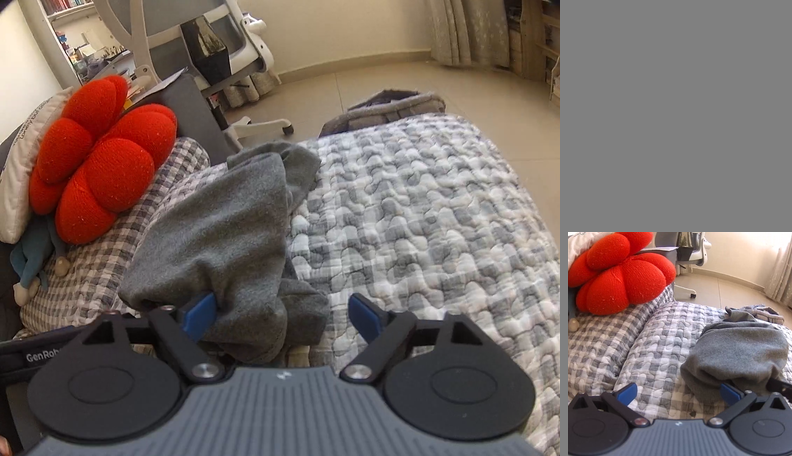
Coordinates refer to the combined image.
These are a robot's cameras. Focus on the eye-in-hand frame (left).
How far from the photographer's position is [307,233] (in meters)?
0.250

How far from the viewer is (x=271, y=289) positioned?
14.0 centimetres

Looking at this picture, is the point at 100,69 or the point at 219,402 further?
the point at 100,69

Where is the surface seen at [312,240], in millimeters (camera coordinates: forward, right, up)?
(243, 28, -7)

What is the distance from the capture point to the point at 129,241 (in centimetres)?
41.8

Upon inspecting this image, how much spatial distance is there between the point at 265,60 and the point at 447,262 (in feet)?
3.180

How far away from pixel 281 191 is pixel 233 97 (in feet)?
6.052

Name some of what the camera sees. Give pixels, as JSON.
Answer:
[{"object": "blue plush toy", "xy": [30, 267]}]

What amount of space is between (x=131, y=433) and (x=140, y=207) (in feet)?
1.666

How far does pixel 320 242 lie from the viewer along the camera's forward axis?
23.8 cm

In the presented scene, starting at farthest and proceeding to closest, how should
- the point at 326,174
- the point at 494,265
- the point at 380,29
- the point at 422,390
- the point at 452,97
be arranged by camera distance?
the point at 380,29, the point at 452,97, the point at 326,174, the point at 494,265, the point at 422,390

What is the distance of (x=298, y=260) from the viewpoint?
23.4cm

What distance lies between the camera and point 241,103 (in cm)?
174.7

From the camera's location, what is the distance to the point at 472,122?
87.0 cm

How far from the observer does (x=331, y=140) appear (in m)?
0.349

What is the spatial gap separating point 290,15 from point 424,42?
1041 millimetres

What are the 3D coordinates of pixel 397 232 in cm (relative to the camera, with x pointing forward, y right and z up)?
(21.2, 10.1, 0.0)

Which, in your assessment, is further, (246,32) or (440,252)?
(246,32)
